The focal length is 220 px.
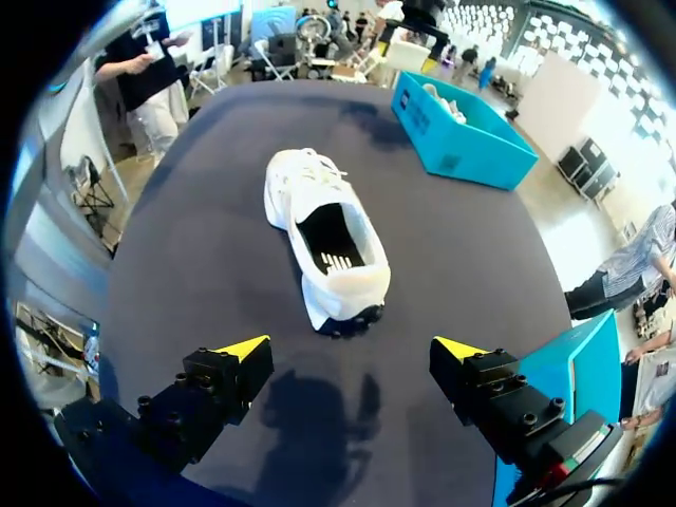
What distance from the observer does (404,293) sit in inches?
11.81

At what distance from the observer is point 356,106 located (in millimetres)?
560

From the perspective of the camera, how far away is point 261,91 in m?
0.561

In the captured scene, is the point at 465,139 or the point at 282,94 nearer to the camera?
the point at 465,139

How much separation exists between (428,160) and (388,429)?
0.490 m

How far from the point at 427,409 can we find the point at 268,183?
0.377m

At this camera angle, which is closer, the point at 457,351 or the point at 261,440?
the point at 457,351

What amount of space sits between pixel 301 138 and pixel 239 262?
12.38 inches

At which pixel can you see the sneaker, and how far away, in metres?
(323, 232), 0.268 metres

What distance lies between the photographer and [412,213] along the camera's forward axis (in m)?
0.373

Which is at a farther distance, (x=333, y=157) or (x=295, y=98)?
(x=295, y=98)

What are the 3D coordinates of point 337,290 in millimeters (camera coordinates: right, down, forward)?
(-13, 26, 183)

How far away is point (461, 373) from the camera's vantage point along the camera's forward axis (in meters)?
0.074

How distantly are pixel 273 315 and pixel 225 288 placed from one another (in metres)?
0.077

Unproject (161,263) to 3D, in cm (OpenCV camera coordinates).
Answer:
(-30.0, 0.6, 25.2)

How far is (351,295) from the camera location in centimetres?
18.3

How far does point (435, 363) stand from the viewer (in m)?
0.102

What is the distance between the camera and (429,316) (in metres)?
0.290
